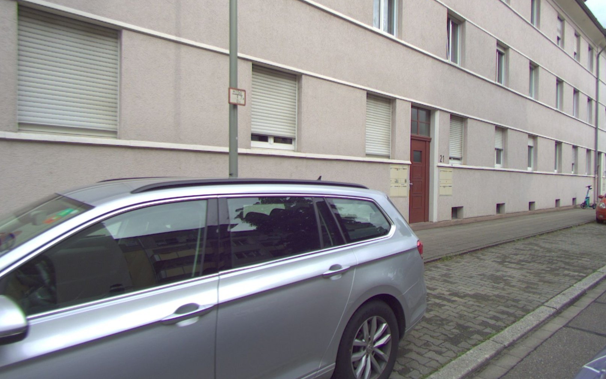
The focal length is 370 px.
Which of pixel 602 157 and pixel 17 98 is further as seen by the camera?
pixel 602 157

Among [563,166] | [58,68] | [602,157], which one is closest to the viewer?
[58,68]

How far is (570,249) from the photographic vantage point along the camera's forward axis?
840 centimetres

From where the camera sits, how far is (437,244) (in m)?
8.17

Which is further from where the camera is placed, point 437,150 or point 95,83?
point 437,150

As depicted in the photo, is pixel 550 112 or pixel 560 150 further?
pixel 560 150

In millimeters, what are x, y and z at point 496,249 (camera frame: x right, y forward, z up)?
(4189, 8175, -1254)

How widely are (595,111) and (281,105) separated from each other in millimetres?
24397

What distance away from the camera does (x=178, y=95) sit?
5.73 metres

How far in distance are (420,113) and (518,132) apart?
6.84 meters

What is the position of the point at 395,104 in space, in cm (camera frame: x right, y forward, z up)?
(236, 954, 209)

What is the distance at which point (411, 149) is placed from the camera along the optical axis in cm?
1022

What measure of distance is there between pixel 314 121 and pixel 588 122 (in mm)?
21964

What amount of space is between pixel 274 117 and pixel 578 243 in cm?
791

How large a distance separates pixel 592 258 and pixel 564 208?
13693mm

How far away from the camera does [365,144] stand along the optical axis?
344 inches

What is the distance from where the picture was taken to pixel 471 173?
486 inches

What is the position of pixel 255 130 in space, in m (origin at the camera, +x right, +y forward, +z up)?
(-0.89, 6.87, 1.05)

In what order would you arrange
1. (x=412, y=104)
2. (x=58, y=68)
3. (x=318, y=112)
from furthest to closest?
(x=412, y=104)
(x=318, y=112)
(x=58, y=68)

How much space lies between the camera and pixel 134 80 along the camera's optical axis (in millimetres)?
5306

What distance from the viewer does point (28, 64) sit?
4600 millimetres

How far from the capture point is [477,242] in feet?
28.0

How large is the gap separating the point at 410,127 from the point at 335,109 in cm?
440
